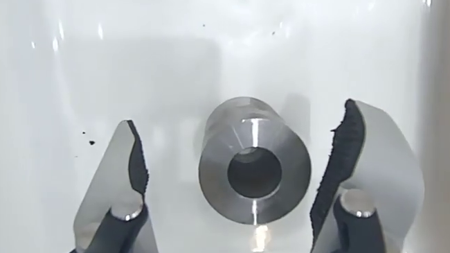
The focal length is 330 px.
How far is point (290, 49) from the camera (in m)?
0.15
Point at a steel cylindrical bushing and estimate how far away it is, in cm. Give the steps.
Pixel: (253, 168)
Opposite edges: (202, 153), (310, 172)
Span in the image = √((310 − 202)² + (172 − 153)²) = 110 px
Real span ≈ 3.7 cm
Depth = focal length × real span ÷ span in the image = 330 × 3.7 ÷ 110 = 11.1 cm
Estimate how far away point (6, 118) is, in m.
0.15
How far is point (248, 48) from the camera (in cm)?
14.9
